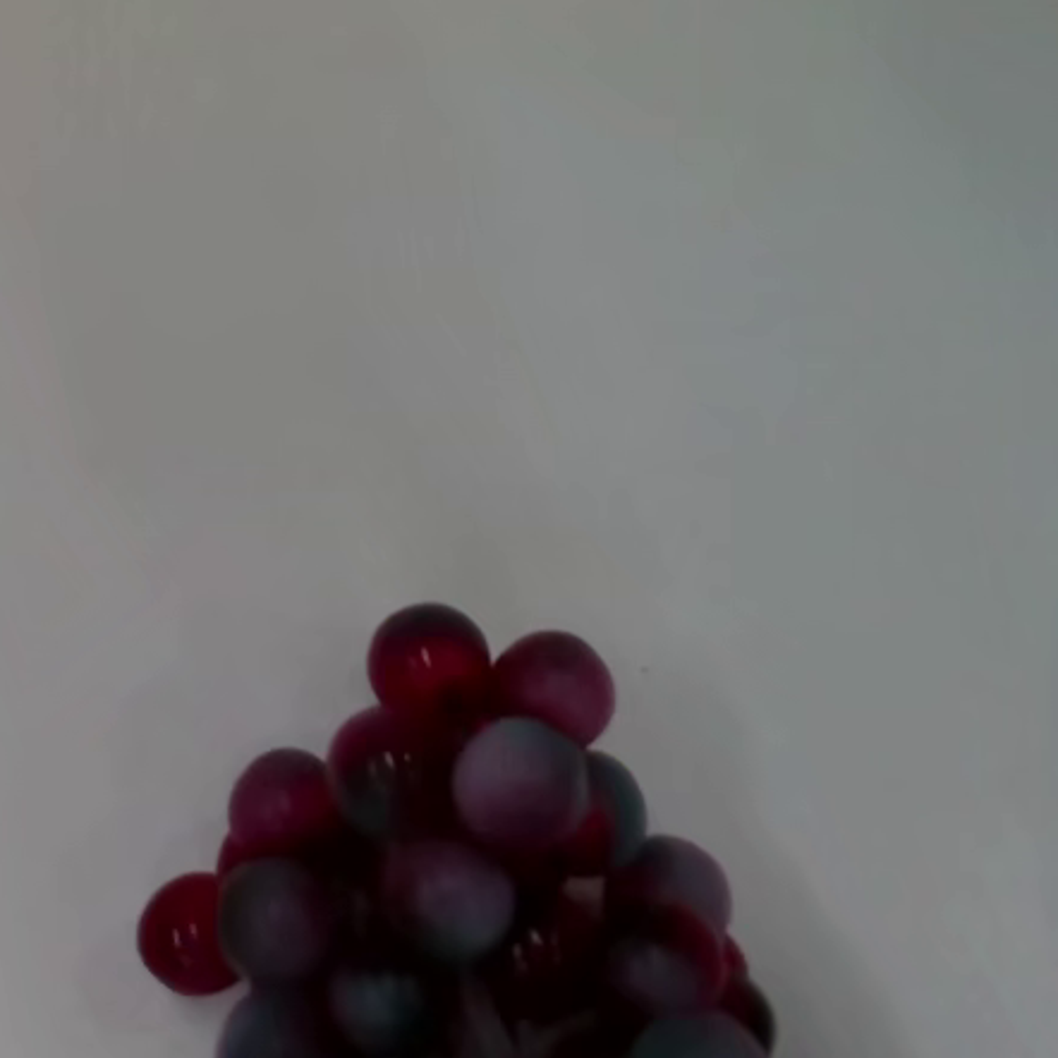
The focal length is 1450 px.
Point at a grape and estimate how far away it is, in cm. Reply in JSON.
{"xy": [180, 925], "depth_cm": 25.4}
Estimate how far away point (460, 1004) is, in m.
0.224
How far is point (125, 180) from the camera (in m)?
0.327
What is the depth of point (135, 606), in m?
0.295
